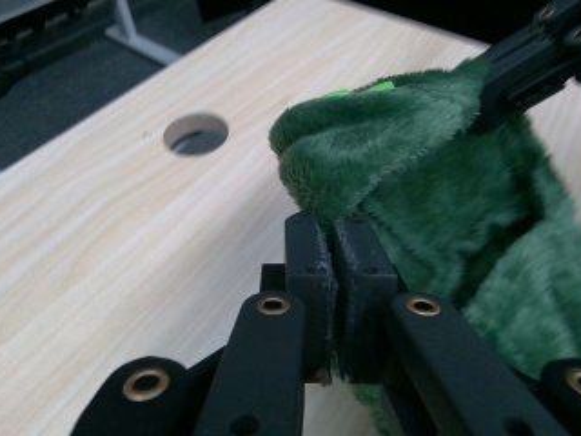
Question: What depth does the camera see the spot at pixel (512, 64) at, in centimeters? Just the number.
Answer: 14.7

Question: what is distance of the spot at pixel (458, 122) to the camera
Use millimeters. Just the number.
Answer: 132

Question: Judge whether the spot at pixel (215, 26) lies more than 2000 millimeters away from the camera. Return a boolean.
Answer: False

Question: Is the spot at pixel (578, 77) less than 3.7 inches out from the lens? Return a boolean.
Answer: False

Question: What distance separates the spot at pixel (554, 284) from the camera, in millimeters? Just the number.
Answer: 140

